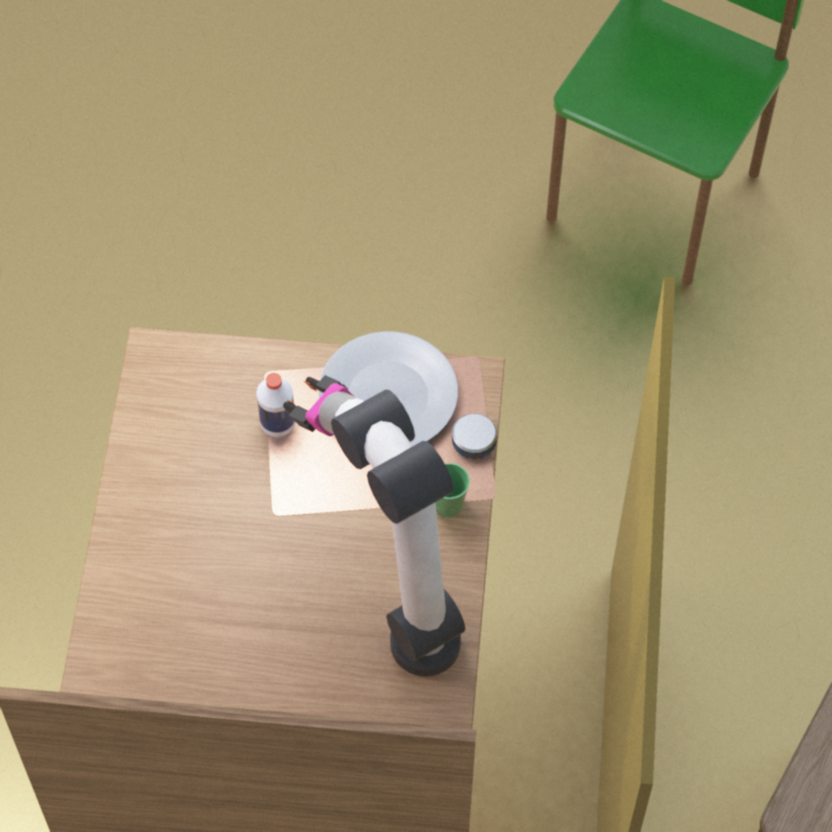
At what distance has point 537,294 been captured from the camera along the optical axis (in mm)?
5454

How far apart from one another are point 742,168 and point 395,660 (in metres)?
2.17

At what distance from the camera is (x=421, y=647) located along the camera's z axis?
386.7cm

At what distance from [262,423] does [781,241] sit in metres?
1.86

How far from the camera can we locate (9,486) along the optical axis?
517.4cm

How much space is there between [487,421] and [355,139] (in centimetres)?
169.2

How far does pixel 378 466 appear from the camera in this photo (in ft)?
11.63

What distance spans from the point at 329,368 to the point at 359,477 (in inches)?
9.30

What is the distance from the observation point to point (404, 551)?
3.67m

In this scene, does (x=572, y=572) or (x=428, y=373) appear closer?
(x=428, y=373)

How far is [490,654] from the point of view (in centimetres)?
496.2

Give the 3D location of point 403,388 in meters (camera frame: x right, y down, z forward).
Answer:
(-0.023, -0.054, 4.262)

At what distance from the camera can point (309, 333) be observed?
539.3cm

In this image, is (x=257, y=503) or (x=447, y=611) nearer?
(x=447, y=611)

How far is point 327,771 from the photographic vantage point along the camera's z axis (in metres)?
3.63

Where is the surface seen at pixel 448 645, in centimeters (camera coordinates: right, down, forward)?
(5.7, 40.9, 395.5)

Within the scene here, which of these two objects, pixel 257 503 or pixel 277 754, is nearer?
pixel 277 754

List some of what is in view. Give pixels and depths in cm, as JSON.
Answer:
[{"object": "bottle", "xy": [273, 405], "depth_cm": 411.8}]
